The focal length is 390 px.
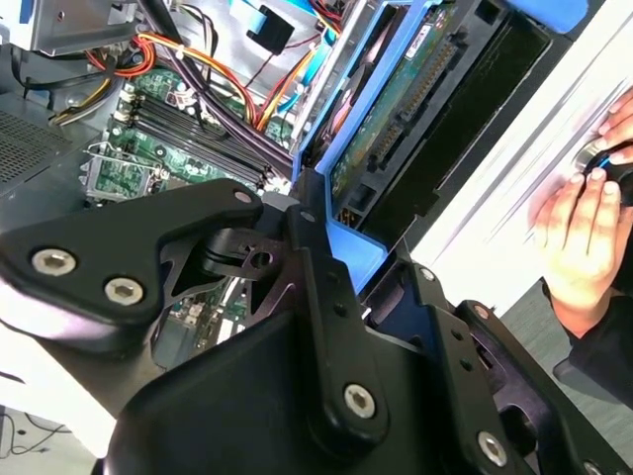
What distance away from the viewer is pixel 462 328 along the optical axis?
0.321 ft

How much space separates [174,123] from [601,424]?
8.512 feet

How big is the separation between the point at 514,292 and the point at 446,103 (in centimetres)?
45.9

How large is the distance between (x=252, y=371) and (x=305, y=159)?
147 millimetres

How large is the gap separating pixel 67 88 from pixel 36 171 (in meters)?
0.112

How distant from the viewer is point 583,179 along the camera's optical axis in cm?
39.9

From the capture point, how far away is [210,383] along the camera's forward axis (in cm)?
6.3

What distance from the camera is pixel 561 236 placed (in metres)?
0.413

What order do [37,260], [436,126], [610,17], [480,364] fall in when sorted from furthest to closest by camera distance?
[610,17] > [436,126] > [480,364] > [37,260]

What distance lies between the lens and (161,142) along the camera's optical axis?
0.381m

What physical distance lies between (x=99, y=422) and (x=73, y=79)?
368 millimetres

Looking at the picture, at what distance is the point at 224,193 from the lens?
0.106 m

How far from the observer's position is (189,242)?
91 mm

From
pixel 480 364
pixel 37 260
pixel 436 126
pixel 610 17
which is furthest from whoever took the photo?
pixel 610 17

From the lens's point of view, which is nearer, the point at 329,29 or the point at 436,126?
the point at 436,126

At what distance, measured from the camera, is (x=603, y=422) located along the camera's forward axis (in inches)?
80.01

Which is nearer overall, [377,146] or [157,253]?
[157,253]

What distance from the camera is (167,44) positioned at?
0.849 ft

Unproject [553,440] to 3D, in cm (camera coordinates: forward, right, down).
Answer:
(8.2, 5.0, 4.4)

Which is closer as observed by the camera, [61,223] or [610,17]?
[61,223]

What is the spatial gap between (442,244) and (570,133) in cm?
17.4

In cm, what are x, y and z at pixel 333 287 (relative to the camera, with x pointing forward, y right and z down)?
(8.9, 0.4, 1.2)

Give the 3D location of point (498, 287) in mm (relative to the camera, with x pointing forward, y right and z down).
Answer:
(499, 235, 67)
